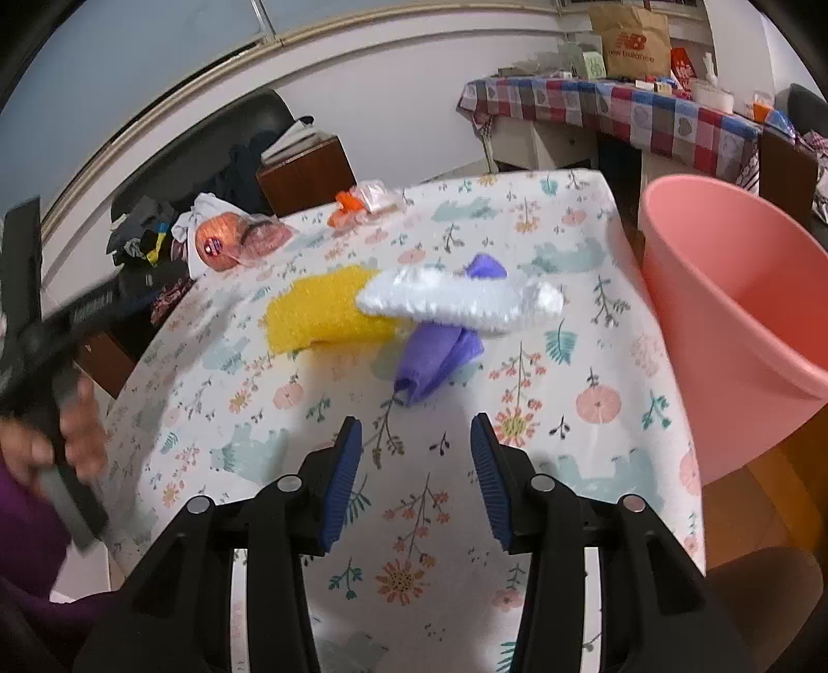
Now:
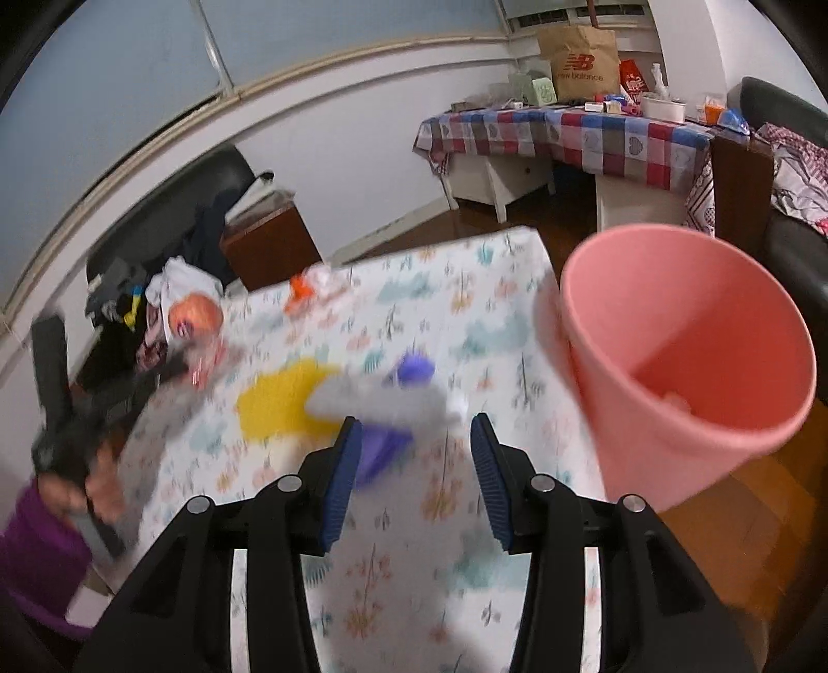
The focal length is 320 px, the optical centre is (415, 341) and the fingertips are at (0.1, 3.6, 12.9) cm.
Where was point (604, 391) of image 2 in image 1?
[692, 318]
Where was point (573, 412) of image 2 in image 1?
[659, 338]
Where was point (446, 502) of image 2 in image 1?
[523, 423]
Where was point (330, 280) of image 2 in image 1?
[383, 194]
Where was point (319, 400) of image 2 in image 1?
[375, 291]
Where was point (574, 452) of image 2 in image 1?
[665, 377]
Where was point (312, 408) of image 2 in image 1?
[365, 303]
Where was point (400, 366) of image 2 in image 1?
[470, 267]
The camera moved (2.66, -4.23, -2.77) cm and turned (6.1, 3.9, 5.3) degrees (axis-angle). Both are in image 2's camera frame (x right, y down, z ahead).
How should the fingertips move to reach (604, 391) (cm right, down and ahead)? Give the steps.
Match in image 1: (692, 318)
Lens distortion: too large to triangulate
Estimated depth ≈ 15.2 cm
Right of the camera ≈ 10.4 cm
Down from the camera ≈ 2.7 cm
Offset = (right, down, depth) − fingertips = (10.4, 2.7, 15.2) − (0.1, 3.6, 12.9) = (10.3, -0.9, 2.3) cm
Between the fingers? no
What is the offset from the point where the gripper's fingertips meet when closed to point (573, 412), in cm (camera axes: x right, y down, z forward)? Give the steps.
Match in image 1: (659, 338)
Lens distortion: too large to triangulate
Estimated depth ≈ 17.0 cm
Right of the camera ≈ 9.4 cm
Down from the camera ≈ 4.2 cm
Offset = (right, down, depth) − fingertips = (9.4, 4.2, 17.0) − (0.1, 3.6, 12.9) = (9.3, 0.6, 4.1) cm
Between the fingers? no
